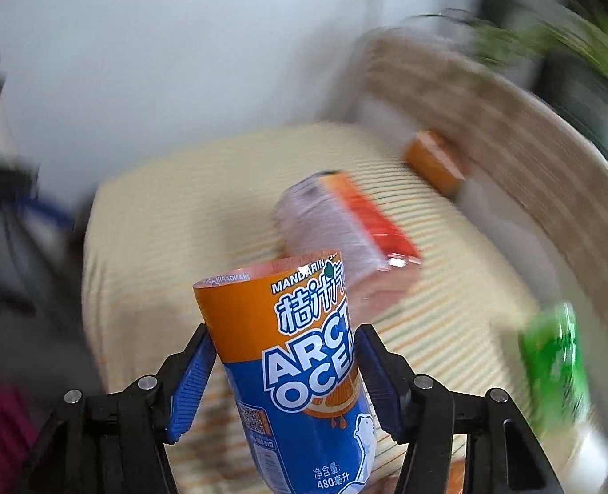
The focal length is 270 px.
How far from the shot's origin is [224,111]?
0.389 m

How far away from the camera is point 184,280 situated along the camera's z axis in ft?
0.681

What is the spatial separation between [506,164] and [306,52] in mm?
345

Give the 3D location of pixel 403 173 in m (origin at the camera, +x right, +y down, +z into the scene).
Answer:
(0.145, -0.106, 0.367)

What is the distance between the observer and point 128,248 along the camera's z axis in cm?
21.8

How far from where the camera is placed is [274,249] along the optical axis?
0.241 metres

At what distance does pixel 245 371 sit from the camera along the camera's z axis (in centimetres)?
8.3

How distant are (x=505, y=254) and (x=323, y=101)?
1.314 ft

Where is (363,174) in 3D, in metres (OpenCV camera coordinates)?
(0.079, -0.095, 0.346)

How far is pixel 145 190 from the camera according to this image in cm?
27.4

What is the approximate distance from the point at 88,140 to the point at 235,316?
41.2cm

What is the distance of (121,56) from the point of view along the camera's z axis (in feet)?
0.780

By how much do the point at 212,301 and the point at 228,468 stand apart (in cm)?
12.5

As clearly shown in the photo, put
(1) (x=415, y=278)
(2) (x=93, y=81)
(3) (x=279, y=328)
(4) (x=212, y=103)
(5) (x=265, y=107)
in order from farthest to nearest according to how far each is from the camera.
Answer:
(5) (x=265, y=107) → (4) (x=212, y=103) → (2) (x=93, y=81) → (1) (x=415, y=278) → (3) (x=279, y=328)

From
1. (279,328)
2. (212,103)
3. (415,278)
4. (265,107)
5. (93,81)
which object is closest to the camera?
(279,328)

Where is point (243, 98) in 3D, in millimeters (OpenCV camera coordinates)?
(-93, -241, 387)

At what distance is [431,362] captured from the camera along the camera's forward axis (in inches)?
7.48

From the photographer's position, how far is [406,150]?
1.175 ft

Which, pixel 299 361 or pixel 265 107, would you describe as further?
pixel 265 107

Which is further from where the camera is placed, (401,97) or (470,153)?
(401,97)

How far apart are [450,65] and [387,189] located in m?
0.216

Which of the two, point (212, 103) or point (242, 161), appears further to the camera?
point (212, 103)

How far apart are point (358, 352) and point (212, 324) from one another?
58 mm
